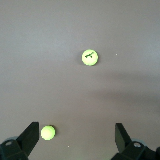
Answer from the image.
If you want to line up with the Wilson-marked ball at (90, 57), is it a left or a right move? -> I'd say right.
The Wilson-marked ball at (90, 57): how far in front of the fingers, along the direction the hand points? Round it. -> That'd be 0.38 metres.
